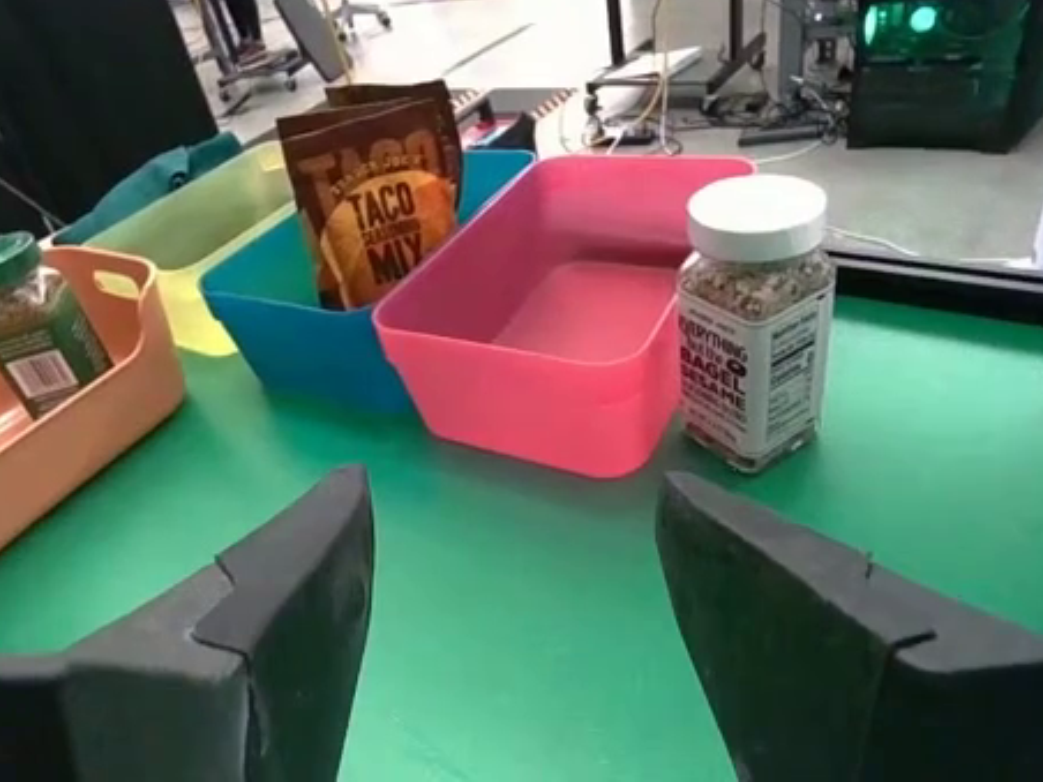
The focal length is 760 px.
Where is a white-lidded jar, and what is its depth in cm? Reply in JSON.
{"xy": [755, 282], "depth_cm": 25.8}
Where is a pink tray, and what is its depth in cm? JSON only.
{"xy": [524, 324], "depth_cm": 42.3}
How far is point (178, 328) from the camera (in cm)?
46.7
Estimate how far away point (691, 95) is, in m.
3.006
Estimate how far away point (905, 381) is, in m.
0.328
